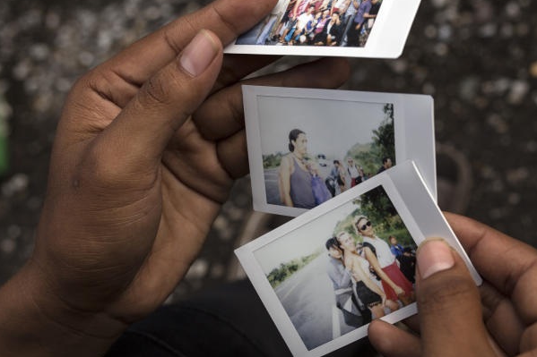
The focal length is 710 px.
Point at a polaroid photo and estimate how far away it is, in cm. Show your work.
Pixel: (347, 261)
Endpoints: (272, 317), (433, 199)
Size in pixels = √((433 - 272)² + (317 - 199)²) = 200 px
True size ≈ 7.9 cm
Distance from the camera = focal length · true size / size in pixels = 710 · 7.9 / 200 = 28.0 cm
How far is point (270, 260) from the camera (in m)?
0.286
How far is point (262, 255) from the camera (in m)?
0.287
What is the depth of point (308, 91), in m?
0.289
